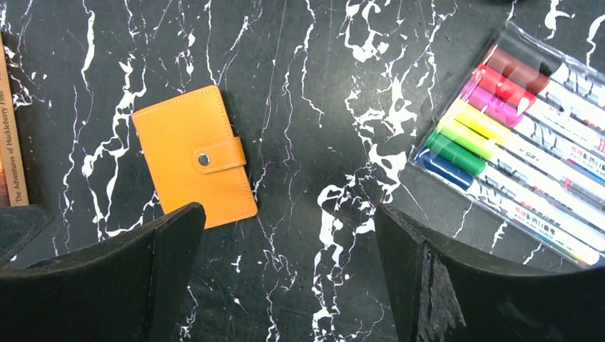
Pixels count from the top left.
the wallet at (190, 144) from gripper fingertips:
5 inches.
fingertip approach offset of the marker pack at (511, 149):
2 inches.
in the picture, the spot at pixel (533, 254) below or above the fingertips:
Below.
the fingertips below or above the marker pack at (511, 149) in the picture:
Below.
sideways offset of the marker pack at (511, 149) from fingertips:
Right by 6 inches.
